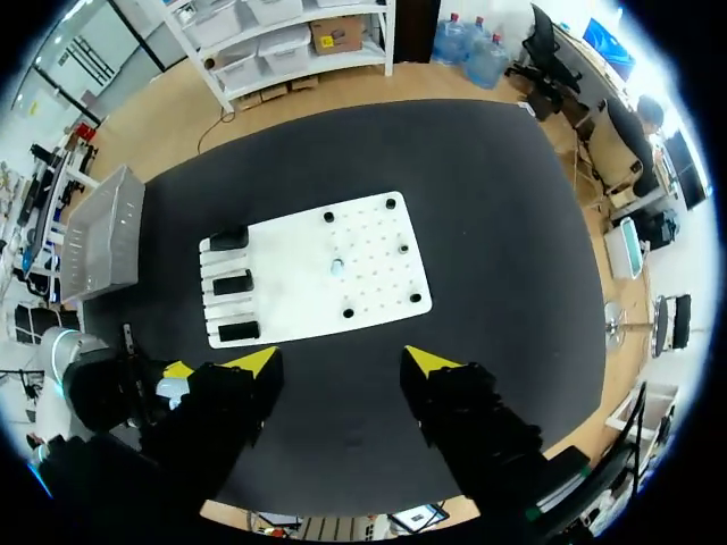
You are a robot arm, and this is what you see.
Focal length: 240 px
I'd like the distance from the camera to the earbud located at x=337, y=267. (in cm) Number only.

27.5

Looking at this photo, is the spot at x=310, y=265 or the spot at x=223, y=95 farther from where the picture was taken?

spot at x=223, y=95

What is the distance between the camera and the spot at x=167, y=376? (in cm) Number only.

13.2

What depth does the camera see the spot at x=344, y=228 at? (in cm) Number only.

29.6

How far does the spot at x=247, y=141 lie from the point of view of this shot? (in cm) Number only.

34.3

